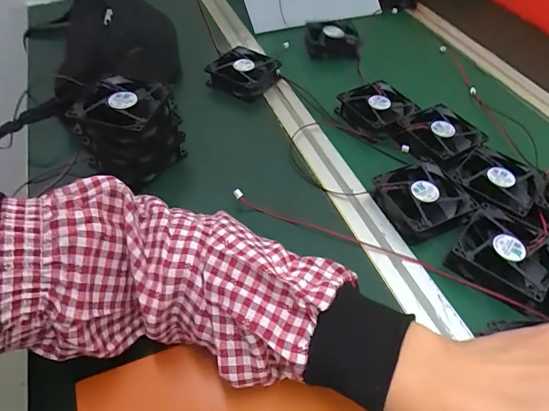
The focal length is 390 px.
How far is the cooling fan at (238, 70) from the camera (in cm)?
54.8
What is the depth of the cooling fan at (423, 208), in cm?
40.8
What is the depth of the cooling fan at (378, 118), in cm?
50.4
